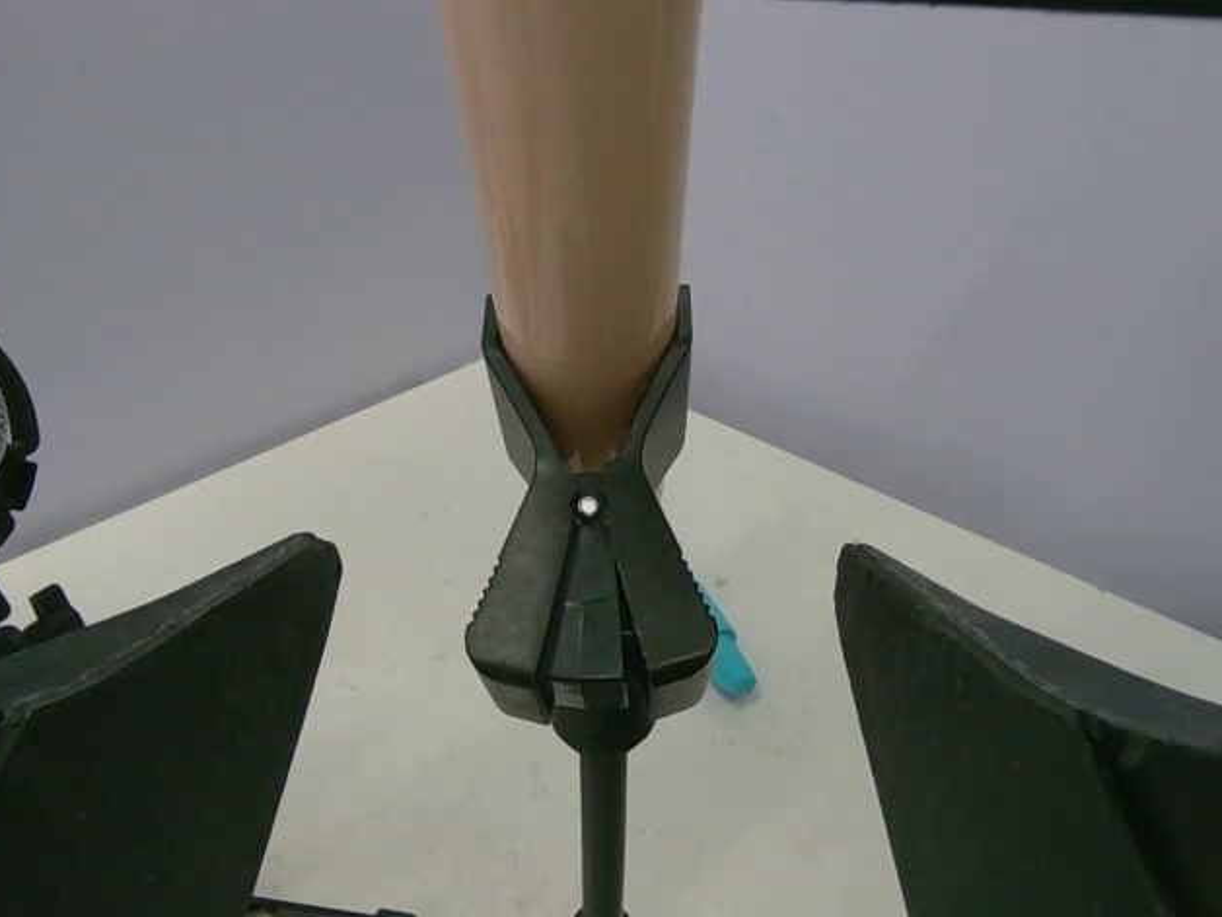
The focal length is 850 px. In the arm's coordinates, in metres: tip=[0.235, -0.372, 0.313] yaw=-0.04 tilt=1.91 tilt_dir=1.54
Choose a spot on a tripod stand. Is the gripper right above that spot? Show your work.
Tripod stand: pixel (588, 633)
Spot straight below the gripper: (581, 555)
Offset right in the image ~ 0.002 m
Offset up in the image ~ -0.022 m
Image right, in the arm's axes = (cos(yaw), sin(yaw)) = (cos(-0.04), sin(-0.04)) = (0.999, -0.040)
Image up, in the arm's axes = (-sin(yaw), cos(yaw)) = (0.040, 0.999)
Move = offset right * image right + offset up * image up = 0.002 * (0.999, -0.040) + (-0.022) * (0.040, 0.999) = (0.001, -0.022) m
Goal = tip + move = (0.235, -0.372) + (0.001, -0.022) = (0.236, -0.394) m
Length of the move = sqrt(0.001**2 + (-0.022)**2) = 0.022 m
Lined up (within 0.02 m)? 0.022 >= 0.02, so no
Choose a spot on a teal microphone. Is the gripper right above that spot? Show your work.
Teal microphone: pixel (738, 674)
Spot straight below the gripper: (581, 555)
Offset right in the image ~ 0.092 m
Offset up in the image ~ 0.242 m, ignoring height (the point only appears below the landing spot because of the viewpoint)
Image right, in the arm's axes = (cos(yaw), sin(yaw)) = (cos(-0.04), sin(-0.04)) = (0.999, -0.040)
Image up, in the arm's axes = (-sin(yaw), cos(yaw)) = (0.040, 0.999)
Move = offset right * image right + offset up * image up = 0.092 * (0.999, -0.040) + 0.242 * (0.040, 0.999) = (0.102, 0.238) m
Goal = tip + move = (0.235, -0.372) + (0.102, 0.238) = (0.337, -0.134) m
Length of the move = sqrt(0.102**2 + 0.238**2) = 0.259 m
Lined up (within 0.02 m)? 0.259 >= 0.02, so no
